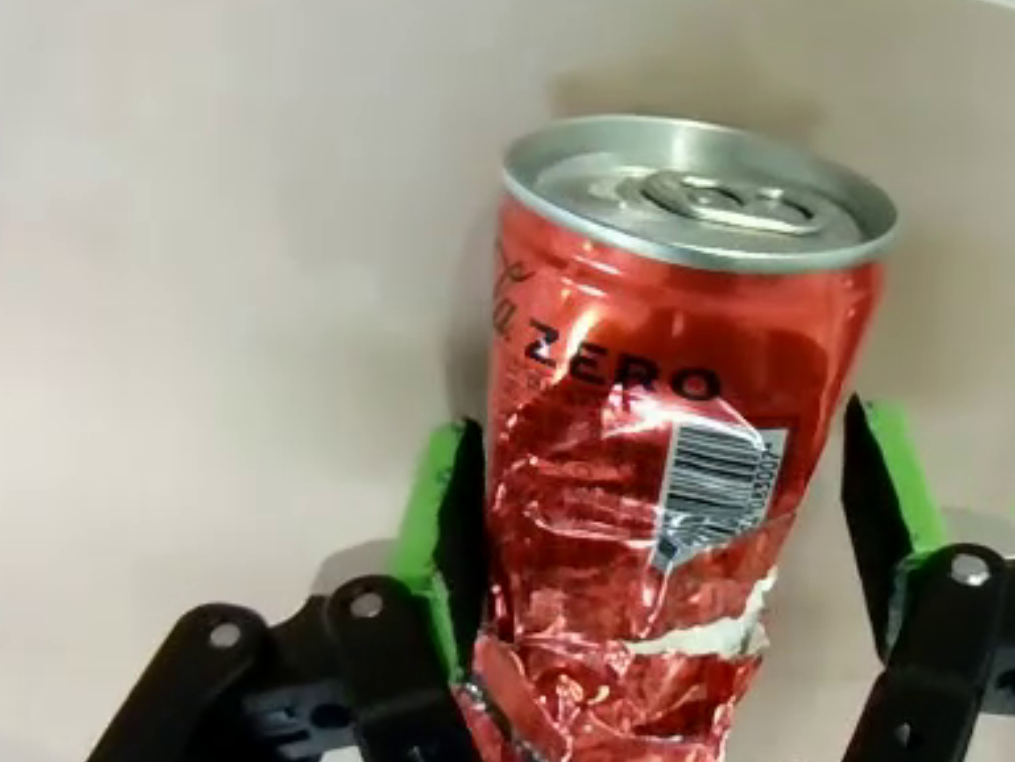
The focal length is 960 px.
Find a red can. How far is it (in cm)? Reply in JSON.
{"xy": [684, 272], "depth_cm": 11.0}
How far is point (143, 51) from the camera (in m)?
0.135
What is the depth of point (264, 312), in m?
0.152
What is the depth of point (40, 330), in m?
0.153
